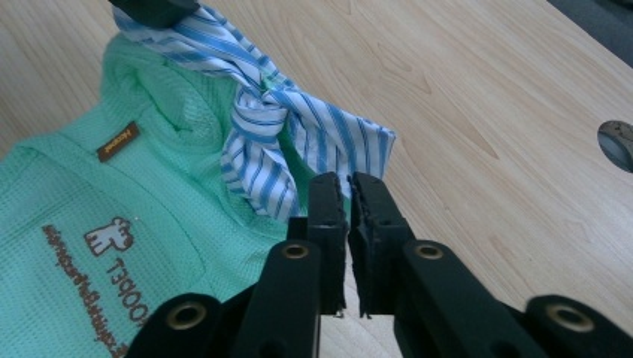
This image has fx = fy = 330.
Not the pixel distance, the real one: how far is point (335, 334) from point (547, 170)?

About 19.7cm

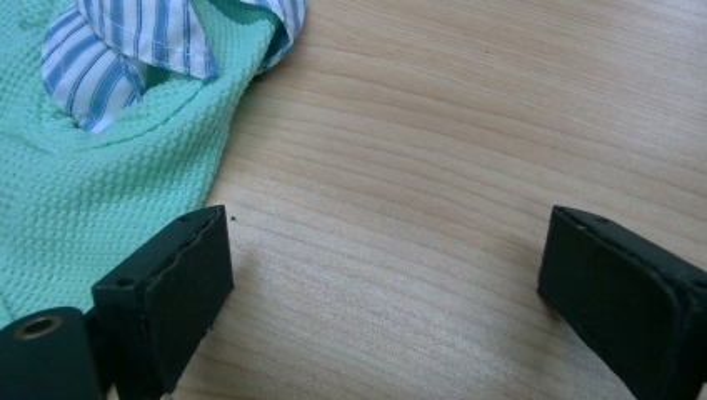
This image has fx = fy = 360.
Not the pixel distance, the real one: how far is point (319, 264) from point (289, 262)?

About 0.8cm

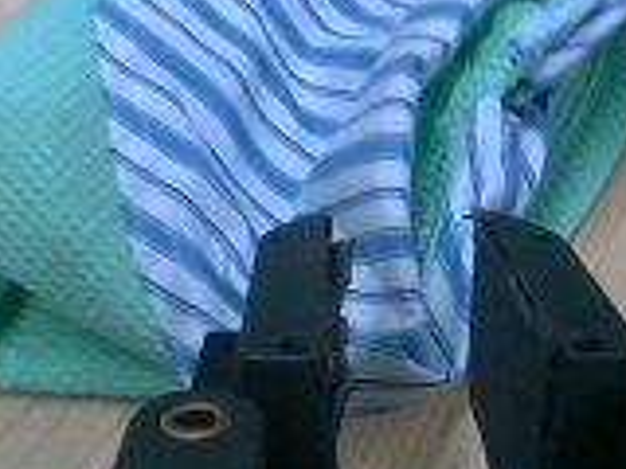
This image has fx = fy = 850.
Not the pixel distance, the real one: how far is point (514, 427) from point (553, 271)?

About 1.7cm

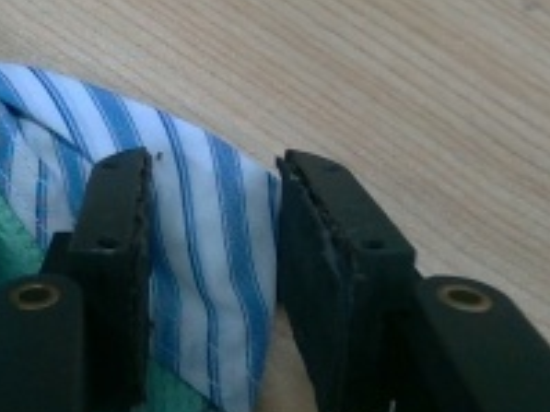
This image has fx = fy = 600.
Not the pixel distance, the real one: how far is point (272, 230) from point (186, 45)?

About 5.0cm

